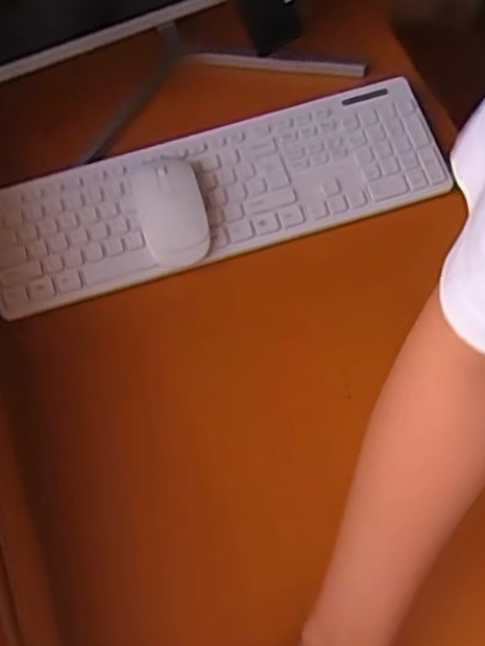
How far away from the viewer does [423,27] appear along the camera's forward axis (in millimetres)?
1192

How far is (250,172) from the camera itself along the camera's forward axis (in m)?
0.646

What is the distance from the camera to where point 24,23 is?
0.792 metres

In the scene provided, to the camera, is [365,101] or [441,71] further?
[441,71]

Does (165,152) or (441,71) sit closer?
(165,152)

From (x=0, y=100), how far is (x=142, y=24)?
0.147 metres

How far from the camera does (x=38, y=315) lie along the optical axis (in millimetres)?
597

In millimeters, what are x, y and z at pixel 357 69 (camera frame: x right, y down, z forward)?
(115, -253, 714)

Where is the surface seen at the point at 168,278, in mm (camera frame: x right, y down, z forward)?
(-69, -39, 617)

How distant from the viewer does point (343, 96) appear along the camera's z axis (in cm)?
67.8

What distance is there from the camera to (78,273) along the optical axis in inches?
23.82

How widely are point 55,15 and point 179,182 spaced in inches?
12.96

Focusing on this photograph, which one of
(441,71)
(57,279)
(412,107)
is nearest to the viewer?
(57,279)

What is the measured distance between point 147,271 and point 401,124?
0.927 ft

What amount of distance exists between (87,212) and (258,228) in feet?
0.525

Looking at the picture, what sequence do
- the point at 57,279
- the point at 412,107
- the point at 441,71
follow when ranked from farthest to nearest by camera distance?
1. the point at 441,71
2. the point at 412,107
3. the point at 57,279

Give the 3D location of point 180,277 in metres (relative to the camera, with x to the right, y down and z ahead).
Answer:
(-0.058, -0.040, 0.620)

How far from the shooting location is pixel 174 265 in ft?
1.977

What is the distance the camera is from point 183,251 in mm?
596

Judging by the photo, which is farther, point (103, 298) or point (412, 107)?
point (412, 107)

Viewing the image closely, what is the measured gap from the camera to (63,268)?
0.606 meters

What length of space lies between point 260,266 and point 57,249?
187 mm
